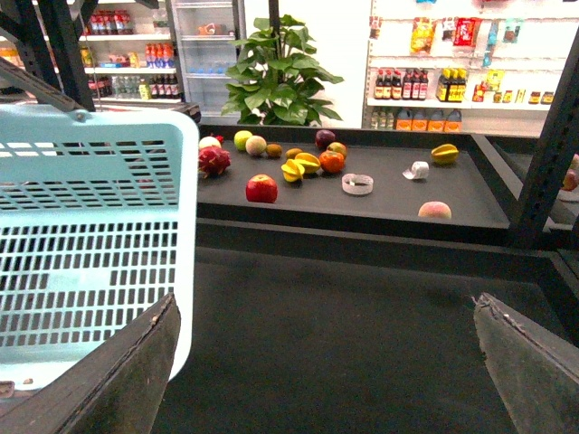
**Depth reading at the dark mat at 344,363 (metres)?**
0.598 metres.

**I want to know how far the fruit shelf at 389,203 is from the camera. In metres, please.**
1.080 metres.

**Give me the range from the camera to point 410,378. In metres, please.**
0.570 metres.

